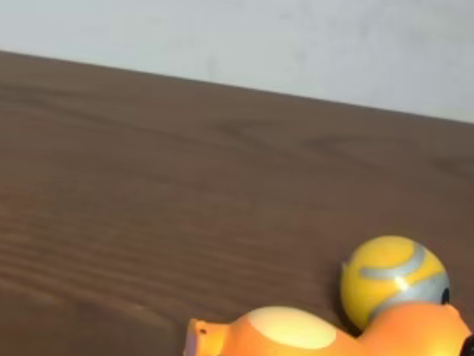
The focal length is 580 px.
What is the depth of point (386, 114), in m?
0.594
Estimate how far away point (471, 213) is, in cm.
45.1
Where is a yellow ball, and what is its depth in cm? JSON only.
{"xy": [397, 275], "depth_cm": 29.9}
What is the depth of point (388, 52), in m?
0.565
